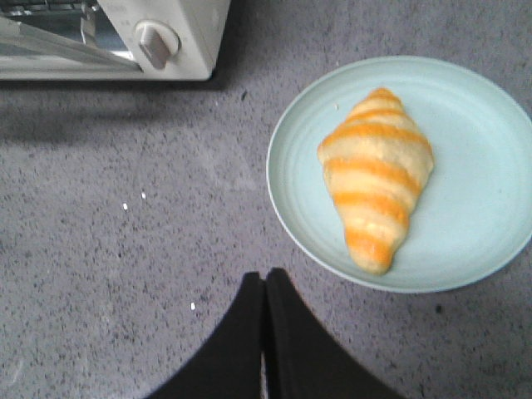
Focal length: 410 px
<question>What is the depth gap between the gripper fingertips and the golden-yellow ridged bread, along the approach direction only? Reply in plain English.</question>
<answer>In the gripper's forward direction, the gap from the tips to the golden-yellow ridged bread measures 0.174 metres.</answer>
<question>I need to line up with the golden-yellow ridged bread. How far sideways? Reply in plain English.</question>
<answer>Taken left-right from the claw, the golden-yellow ridged bread is located 0.076 metres to the right.</answer>
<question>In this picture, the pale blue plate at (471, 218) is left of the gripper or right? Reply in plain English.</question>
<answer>Measured against the claw, the pale blue plate lies right.</answer>
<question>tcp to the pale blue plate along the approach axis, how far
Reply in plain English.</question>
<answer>Along where the gripper points, the separation between its tips and the pale blue plate is 0.173 metres.</answer>
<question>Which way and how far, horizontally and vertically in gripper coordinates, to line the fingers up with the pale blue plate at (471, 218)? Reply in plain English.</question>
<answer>Aligning the claw with the pale blue plate at (471, 218) in the end effector's frame takes 0.150 metres to the right and 0.053 metres down.</answer>
